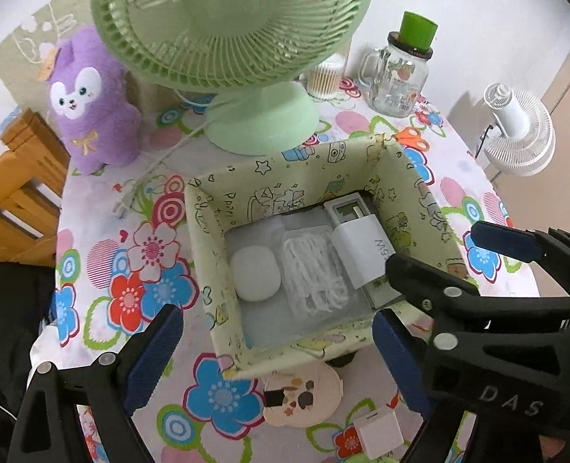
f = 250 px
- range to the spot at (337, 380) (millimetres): 205
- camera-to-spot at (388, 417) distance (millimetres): 174
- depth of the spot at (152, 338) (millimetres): 80
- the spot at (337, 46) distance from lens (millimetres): 181
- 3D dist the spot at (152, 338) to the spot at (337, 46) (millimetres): 255
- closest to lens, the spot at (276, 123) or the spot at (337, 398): spot at (337, 398)
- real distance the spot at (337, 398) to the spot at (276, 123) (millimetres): 335
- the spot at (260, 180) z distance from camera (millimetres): 204
